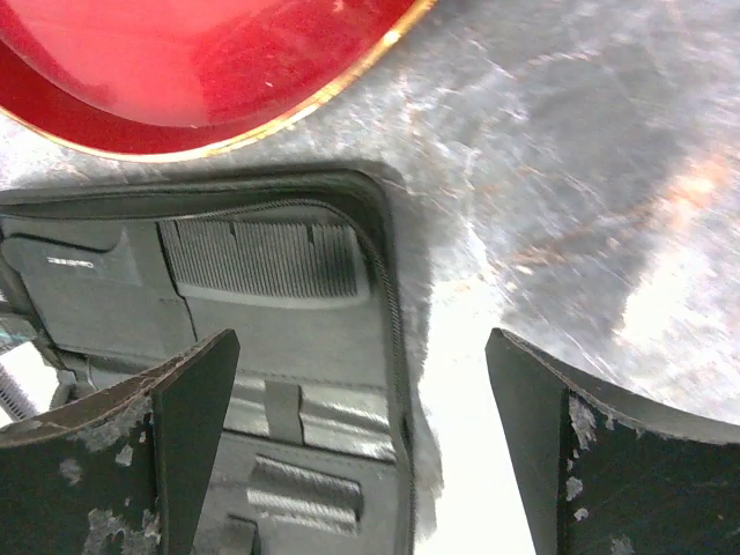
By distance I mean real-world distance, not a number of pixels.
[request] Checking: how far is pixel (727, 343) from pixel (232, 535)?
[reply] 0.22 m.
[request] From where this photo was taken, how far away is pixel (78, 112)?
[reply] 0.18 m.
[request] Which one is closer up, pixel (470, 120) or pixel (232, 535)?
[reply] Pixel (470, 120).
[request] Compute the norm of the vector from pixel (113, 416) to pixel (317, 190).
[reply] 0.10 m.
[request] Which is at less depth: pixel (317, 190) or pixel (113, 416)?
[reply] Pixel (113, 416).
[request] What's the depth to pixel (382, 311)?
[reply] 0.17 m.
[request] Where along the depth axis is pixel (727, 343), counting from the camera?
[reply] 0.14 m.
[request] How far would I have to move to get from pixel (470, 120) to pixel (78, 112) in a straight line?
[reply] 0.16 m.
